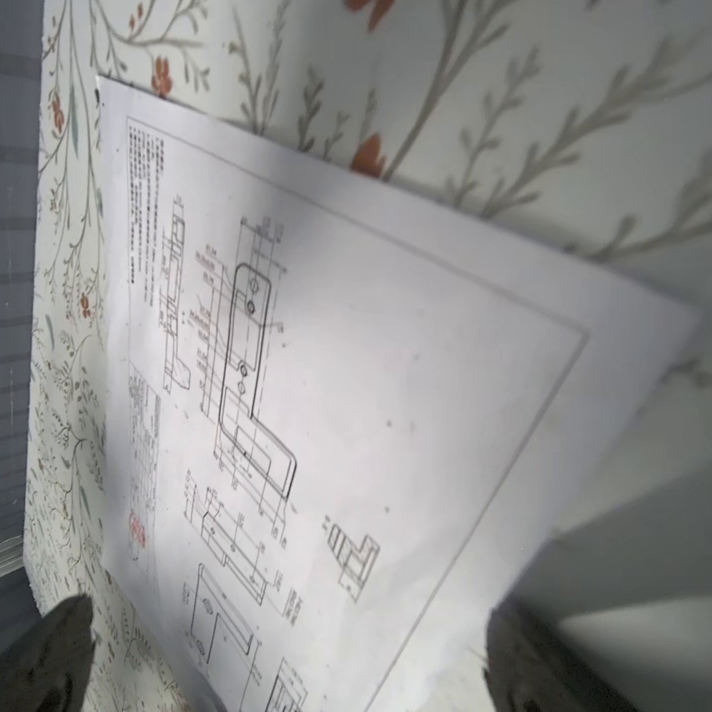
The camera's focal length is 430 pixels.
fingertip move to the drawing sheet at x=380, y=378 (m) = 0.022 right, 0.040 up, 0.031 forward
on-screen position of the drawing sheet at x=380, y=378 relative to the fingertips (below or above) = above
